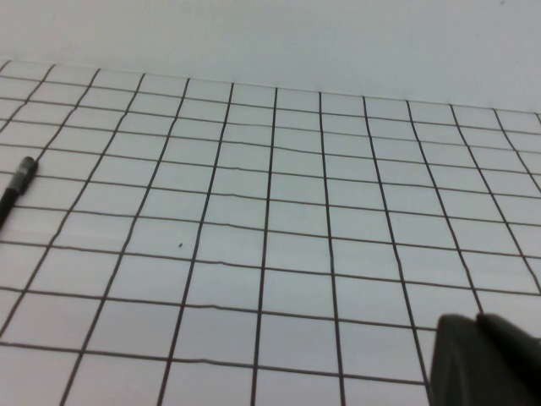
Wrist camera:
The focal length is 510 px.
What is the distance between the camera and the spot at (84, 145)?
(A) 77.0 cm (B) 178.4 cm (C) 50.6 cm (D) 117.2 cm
(C) 50.6 cm

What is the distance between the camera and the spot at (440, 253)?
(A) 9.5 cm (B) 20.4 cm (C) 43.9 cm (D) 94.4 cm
(C) 43.9 cm

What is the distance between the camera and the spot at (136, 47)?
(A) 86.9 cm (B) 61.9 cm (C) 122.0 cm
(B) 61.9 cm

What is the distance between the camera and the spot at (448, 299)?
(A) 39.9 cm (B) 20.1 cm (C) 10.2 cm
(A) 39.9 cm

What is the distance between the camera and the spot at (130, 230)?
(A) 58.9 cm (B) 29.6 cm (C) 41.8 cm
(C) 41.8 cm

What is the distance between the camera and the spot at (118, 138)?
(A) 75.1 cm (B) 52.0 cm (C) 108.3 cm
(B) 52.0 cm

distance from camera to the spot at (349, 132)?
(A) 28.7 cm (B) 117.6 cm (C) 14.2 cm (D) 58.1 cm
(D) 58.1 cm

